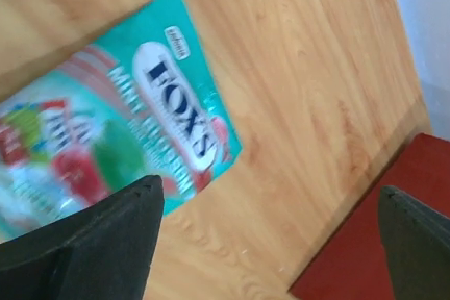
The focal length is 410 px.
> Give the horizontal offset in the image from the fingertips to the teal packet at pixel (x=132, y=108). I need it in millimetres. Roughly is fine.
Left by 85 mm.
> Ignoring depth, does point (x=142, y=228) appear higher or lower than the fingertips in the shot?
Lower.
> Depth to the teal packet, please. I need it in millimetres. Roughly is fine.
247 mm.
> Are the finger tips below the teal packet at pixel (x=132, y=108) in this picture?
Yes.
